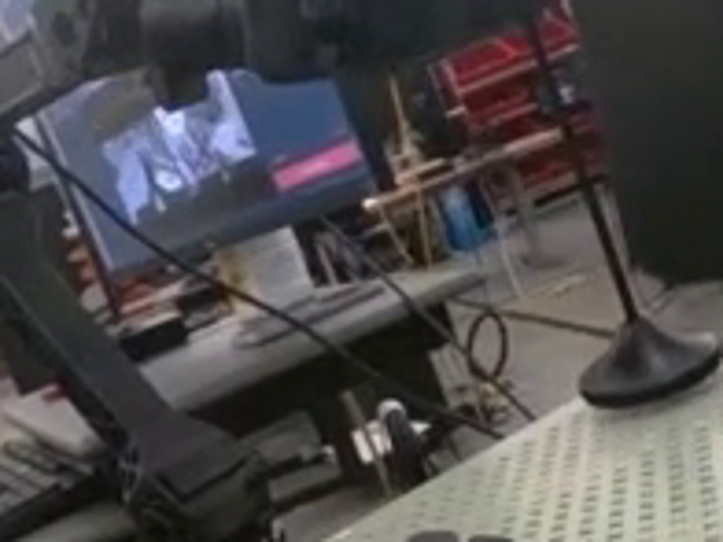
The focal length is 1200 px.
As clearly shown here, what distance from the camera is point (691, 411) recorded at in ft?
1.719

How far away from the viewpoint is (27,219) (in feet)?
2.698

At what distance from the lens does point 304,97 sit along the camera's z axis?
1085 mm

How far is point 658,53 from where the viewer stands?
4835 millimetres

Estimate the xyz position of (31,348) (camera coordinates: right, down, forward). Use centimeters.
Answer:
(-22.5, 5.4, 81.1)

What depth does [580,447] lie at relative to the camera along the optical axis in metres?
0.526

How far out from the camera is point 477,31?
0.549 meters

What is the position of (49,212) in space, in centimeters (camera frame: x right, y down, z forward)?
(-21.6, -4.0, 83.6)

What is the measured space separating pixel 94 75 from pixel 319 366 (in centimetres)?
56.5

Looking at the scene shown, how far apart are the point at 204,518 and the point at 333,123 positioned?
16.91 inches

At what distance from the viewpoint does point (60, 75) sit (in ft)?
2.205

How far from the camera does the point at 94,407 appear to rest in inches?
30.87

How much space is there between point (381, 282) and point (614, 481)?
0.828 meters

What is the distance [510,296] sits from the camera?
5959 millimetres

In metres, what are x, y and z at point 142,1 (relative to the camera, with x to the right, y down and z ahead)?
(-0.112, -0.135, 0.621)
